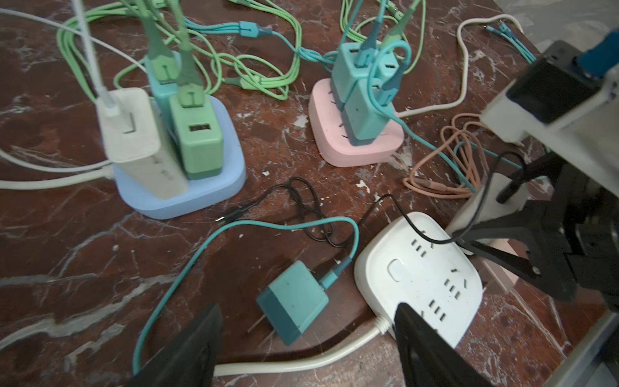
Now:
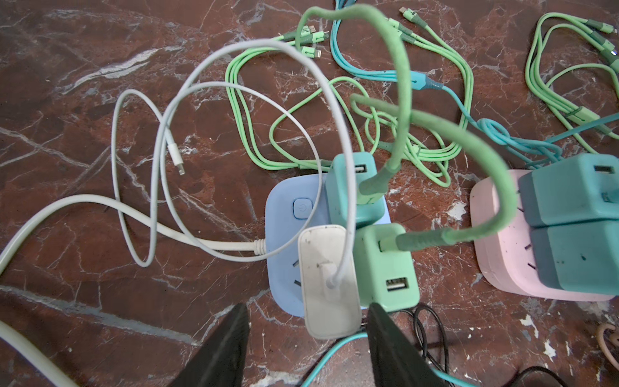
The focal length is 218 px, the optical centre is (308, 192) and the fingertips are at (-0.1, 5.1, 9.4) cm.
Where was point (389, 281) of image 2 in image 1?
[192, 126]
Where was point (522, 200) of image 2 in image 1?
[333, 96]
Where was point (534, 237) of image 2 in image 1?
[342, 116]
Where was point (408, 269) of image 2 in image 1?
[211, 119]
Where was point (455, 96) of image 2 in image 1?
[285, 40]
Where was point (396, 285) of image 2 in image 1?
[199, 129]
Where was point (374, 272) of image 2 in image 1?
[177, 120]
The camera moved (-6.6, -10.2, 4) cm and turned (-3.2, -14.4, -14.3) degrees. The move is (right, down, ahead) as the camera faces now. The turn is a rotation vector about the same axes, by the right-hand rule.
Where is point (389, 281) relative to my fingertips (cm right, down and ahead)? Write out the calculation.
Same point in image 1: (192, 126)
Lens distortion: small
Corrected for the turn = (192, 126) rotated by (3.2, 14.4, 14.3) degrees = (272, 100)
Shift in y = 100 - 281 = -181 px
Pixels from centre = 100 - 192 = -92 px
Depth = (focal length × move down - pixels from centre × move ahead) / shift = (218 × (-10.2) - (-92) × 4) / (-181) = (-2223.6 - (-368)) / (-181) = -1855.6 / (-181) = 10.3 cm
Right of the camera ≈ 3.8 cm
Down from the camera ≈ 3.9 cm
From the fingertips = (right, down, depth) - fingertips = (3.8, 3.9, 10.3) - (-0.1, 5.1, 9.4) = (3.9, -1.2, 0.9) cm
Between the fingers? maybe
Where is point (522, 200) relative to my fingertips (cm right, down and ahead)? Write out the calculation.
Same point in image 1: (333, 96)
Lens distortion: small, but non-square pixels can throw off triangulation
Depth by eye ≈ 18.0 cm
Right of the camera = (x - centre x) × depth / focal length = (522 - 308) × 18.0 / 218 = 17.7 cm
Down from the camera = (y - centre y) × depth / focal length = (200 - 192) × 18.0 / 218 = 0.7 cm
From the fingertips = (right, down, depth) - fingertips = (17.7, 0.7, 18.0) - (-0.1, 5.1, 9.4) = (17.8, -4.4, 8.6) cm
Between the fingers? no
